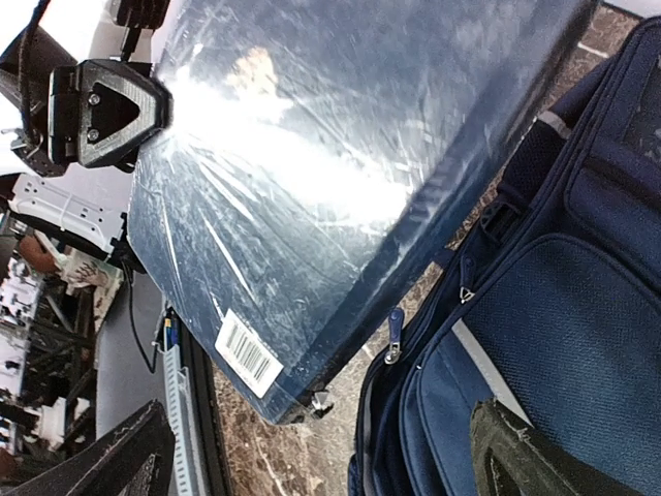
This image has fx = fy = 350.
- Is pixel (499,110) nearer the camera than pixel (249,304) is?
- Yes
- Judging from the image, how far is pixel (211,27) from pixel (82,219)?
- 503 mm
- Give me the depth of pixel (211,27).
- 120 mm
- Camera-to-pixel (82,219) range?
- 485 mm
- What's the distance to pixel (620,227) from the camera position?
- 159 mm
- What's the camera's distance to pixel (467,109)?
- 78 mm
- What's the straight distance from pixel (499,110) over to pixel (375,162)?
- 36 mm
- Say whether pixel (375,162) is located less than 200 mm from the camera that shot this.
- Yes
